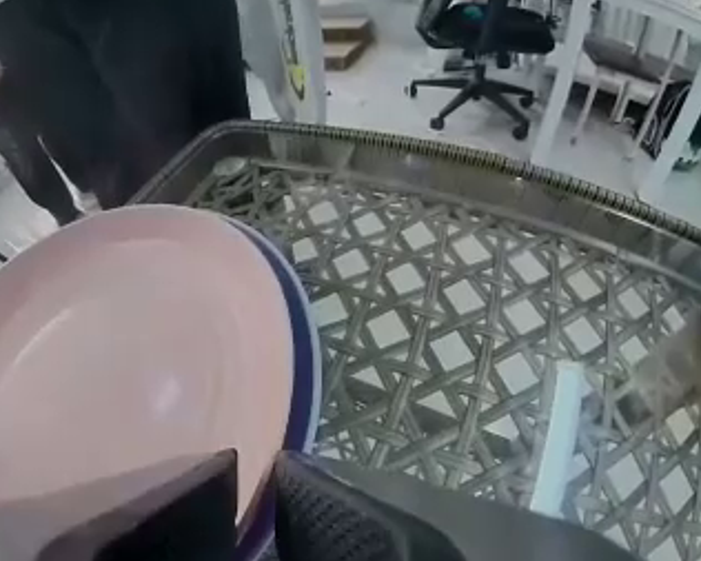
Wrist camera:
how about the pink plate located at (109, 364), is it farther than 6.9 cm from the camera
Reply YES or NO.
YES
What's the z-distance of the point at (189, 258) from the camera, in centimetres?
17.0 cm
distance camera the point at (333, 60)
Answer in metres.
1.989 m
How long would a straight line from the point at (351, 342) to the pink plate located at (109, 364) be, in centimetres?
14.6 cm
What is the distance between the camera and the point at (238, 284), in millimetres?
155 mm
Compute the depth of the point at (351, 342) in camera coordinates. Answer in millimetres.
209 mm
